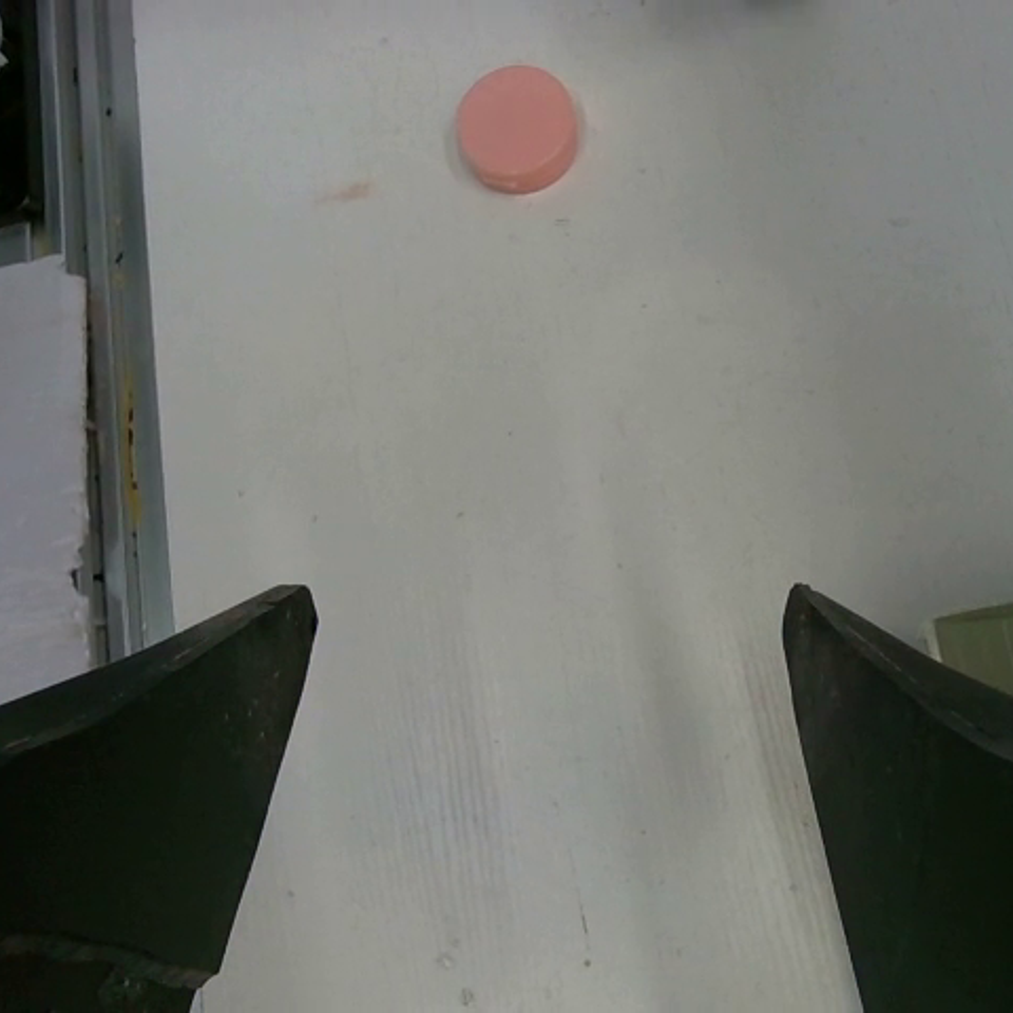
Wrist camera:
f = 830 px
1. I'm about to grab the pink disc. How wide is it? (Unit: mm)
56 mm
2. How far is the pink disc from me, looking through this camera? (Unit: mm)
377 mm
